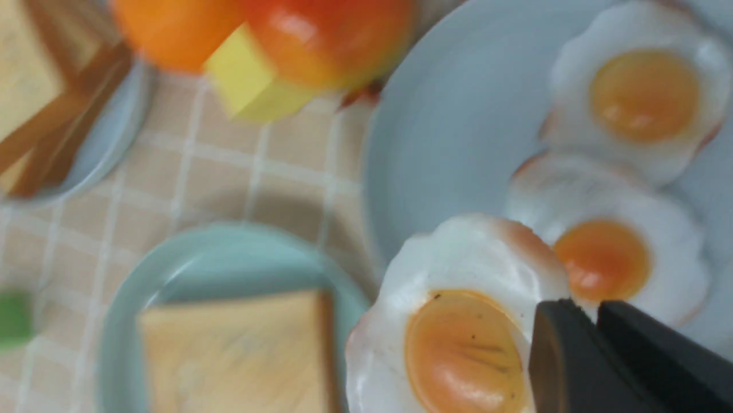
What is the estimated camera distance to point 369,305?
260mm

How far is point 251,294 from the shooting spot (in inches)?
11.28

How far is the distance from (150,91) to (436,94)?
7.20 inches

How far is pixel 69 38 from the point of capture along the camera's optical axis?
297 millimetres

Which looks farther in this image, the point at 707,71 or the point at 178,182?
the point at 178,182

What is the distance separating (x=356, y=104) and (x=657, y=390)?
208 millimetres

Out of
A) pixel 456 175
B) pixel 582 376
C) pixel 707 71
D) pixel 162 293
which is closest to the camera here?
pixel 582 376

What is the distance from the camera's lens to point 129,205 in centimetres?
32.6

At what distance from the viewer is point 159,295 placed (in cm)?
30.9

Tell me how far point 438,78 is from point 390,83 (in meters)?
0.023

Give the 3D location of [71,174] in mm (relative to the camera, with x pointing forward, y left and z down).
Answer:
(336, 197, -27)

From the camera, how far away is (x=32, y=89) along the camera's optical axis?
0.296 meters

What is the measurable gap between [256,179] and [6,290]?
0.220 metres

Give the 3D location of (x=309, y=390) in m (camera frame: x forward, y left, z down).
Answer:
(0.255, 0.033, 0.086)

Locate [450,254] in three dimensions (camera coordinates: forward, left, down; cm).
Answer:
(14.2, -2.0, 1.1)

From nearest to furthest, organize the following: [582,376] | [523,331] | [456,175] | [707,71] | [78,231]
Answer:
[582,376] < [523,331] < [707,71] < [456,175] < [78,231]

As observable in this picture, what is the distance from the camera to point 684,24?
206 mm

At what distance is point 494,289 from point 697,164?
0.133m

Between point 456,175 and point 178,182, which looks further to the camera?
point 178,182

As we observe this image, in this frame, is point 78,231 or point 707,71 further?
point 78,231

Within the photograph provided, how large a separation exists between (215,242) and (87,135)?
119mm

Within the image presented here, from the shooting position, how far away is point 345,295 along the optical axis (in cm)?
25.6

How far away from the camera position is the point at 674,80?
209mm
